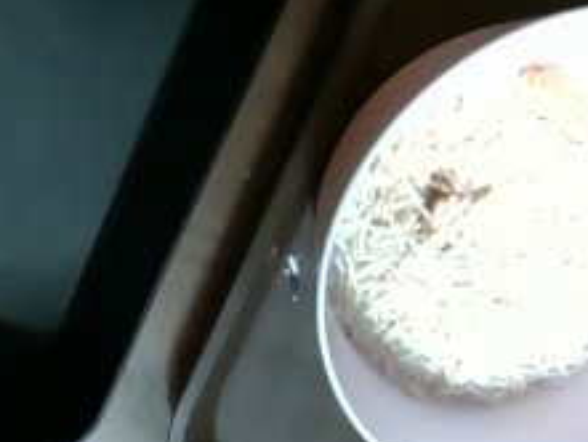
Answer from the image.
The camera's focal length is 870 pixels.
Point (248, 57) has a depth from the camera of 8 inches.
From where the picture was taken, point (126, 395) is about 10 inches away.
Measured from the camera, point (139, 139) is 9 inches away.
A straight line from point (464, 435) to point (248, 57) would be 4 inches long.
From point (288, 288) to point (139, 139) it is 2 inches.
The camera's distance to point (387, 422) comes out to 9 inches.
The segment joining point (126, 395) and point (387, 422) has a length of 3 inches.
Seen from the camera, point (267, 342) lies at a depth of 10 inches.
